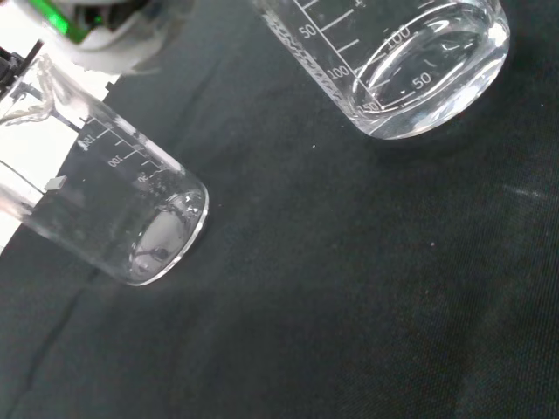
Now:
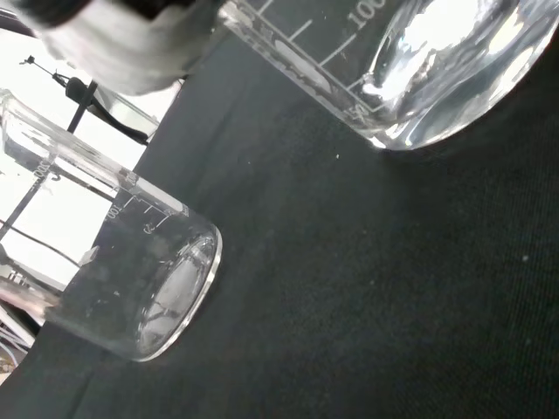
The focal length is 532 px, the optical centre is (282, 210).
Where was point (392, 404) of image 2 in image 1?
[343, 323]
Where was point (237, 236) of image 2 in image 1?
[222, 194]
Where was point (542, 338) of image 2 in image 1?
[435, 290]
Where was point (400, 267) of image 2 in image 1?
[355, 238]
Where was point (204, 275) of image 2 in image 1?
[194, 223]
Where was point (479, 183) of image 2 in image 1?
[413, 190]
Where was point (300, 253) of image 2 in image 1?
[280, 217]
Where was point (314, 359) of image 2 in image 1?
[290, 293]
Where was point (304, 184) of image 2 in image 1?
[284, 163]
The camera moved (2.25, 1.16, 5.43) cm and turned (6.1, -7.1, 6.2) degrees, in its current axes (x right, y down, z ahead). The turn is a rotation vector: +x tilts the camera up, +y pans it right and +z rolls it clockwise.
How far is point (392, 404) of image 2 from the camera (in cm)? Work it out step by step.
In image 1: (343, 323)
Lens distortion: small
With the camera's turn undone = (343, 323) rotated by (-6.1, 7.1, -6.2) degrees = (430, 376)
Parallax in x = 430 - 392 = 38 px
Pixels from centre = 430 - 282 = 148 px
Depth = (focal length * move right - pixels from centre * move ahead) / parallax = (532 * 2.25 - 148 * 5.43) / 38 = (1197 - 803.64) / 38 = 393.36 / 38 = 10.4 cm
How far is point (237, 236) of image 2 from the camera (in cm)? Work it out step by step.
In image 1: (222, 194)
Lens distortion: small
With the camera's turn undone = (222, 194) rotated by (-6.1, 7.1, -6.2) degrees = (290, 254)
Parallax in x = 290 - 237 = 53 px
Pixels from centre = 290 - 282 = 8 px
Depth = (focal length * move right - pixels from centre * move ahead) / parallax = (532 * 2.25 - 8 * 5.43) / 53 = (1197 - 43.44) / 53 = 1153.56 / 53 = 21.8 cm
